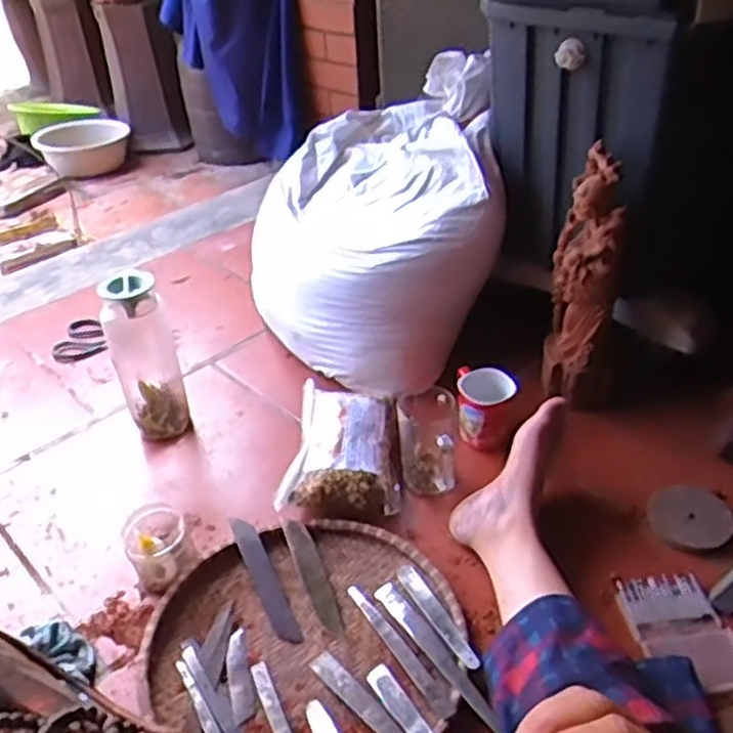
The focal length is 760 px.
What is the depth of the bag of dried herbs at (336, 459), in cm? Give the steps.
Edges: (310, 379), (310, 518)
True size: about 18.8 cm
Apparent size = 518 - 379 = 139 px
Distance from the camera = focal length * true size / apparent size = 760 * 18.8 / 139 = 102.8 cm
